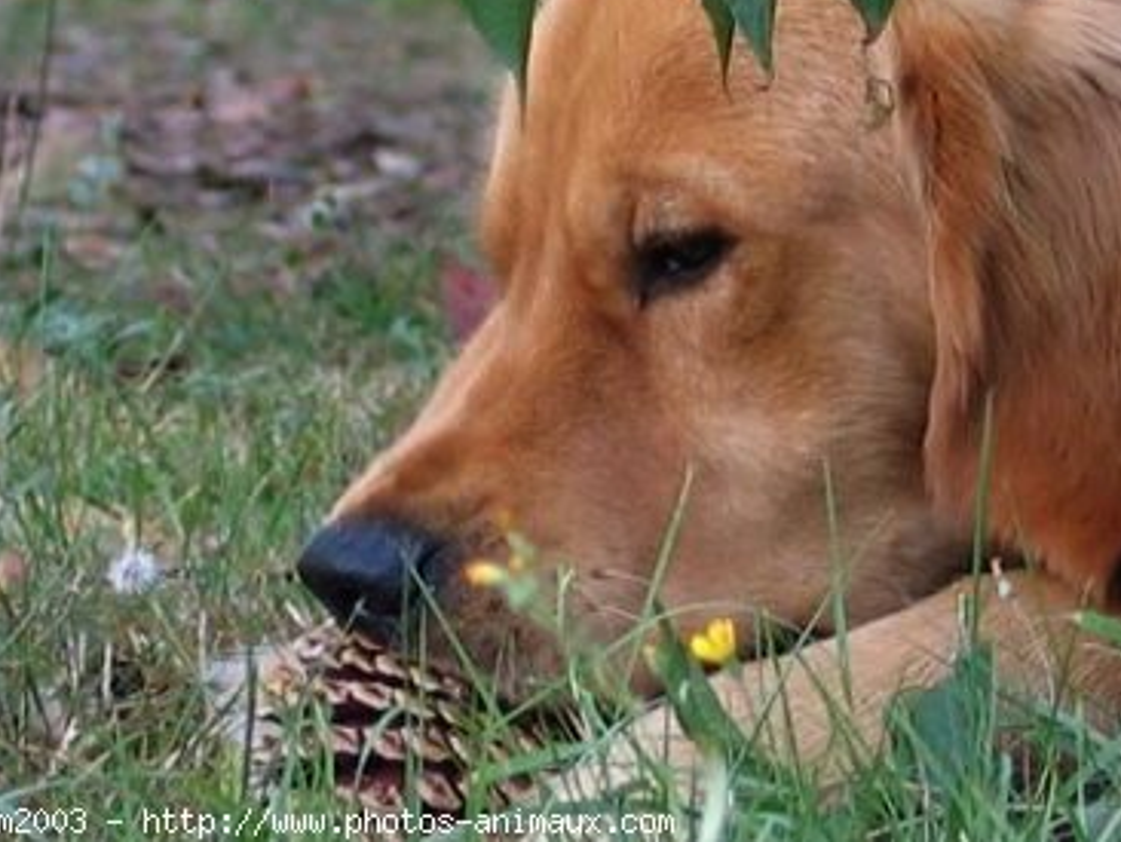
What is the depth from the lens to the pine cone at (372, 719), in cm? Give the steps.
Edges: (242, 683), (483, 752)
Physical size across the view: about 18.4 cm
Size in pixels = sqrt((483 - 242)^2 + (752 - 683)^2) = 251 px
Focal length: about 6320 px
Distance from the camera = focal length * physical size / size in pixels = 6320 * 18.4 / 251 = 463.3 cm
